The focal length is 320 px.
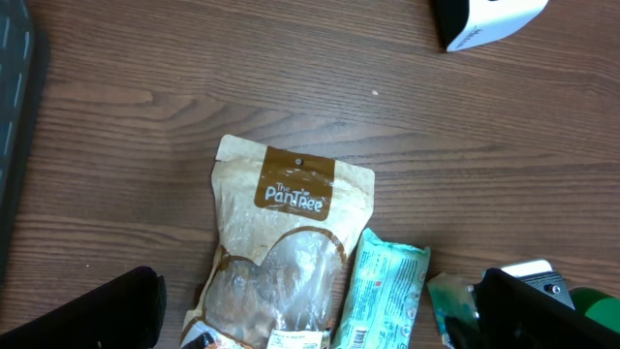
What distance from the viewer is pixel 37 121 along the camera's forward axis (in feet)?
0.903

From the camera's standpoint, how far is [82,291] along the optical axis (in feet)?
0.927

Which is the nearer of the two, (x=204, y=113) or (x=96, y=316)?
(x=96, y=316)

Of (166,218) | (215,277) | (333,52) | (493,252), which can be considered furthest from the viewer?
(493,252)

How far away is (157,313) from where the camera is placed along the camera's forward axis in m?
0.094

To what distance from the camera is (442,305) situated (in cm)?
30.9

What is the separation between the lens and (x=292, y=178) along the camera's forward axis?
0.293 metres

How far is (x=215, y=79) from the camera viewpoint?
30.1 cm

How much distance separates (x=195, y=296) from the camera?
299 millimetres

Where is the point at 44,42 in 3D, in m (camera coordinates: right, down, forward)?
(-0.232, -0.115, 0.270)

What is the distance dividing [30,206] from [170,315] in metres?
0.157

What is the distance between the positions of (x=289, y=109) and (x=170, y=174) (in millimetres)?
129

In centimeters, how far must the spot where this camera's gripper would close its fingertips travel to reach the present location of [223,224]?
19.5

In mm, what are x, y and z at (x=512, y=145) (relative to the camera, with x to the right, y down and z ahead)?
(231, -33, 358)

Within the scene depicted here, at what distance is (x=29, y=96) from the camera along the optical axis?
0.835 feet

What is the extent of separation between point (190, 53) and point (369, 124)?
0.619 ft

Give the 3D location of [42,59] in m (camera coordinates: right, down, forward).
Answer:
(-0.231, -0.099, 0.267)

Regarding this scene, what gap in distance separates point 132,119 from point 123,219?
0.303ft

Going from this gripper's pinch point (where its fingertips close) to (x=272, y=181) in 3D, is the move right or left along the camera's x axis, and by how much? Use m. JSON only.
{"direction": "left", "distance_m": 0.034}

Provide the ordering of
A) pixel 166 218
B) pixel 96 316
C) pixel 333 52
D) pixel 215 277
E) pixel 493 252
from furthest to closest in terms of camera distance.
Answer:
1. pixel 493 252
2. pixel 333 52
3. pixel 166 218
4. pixel 215 277
5. pixel 96 316

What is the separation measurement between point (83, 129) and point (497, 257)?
445 mm

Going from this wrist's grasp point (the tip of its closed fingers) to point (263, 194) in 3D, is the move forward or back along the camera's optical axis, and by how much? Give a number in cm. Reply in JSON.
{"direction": "forward", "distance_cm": 18.6}

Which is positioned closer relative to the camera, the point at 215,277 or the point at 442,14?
the point at 215,277

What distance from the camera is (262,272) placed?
10.86 inches

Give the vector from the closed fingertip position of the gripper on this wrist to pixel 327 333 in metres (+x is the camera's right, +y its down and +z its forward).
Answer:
(0.017, 0.115, 0.199)

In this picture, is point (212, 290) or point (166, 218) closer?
point (212, 290)

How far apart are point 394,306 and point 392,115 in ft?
0.637
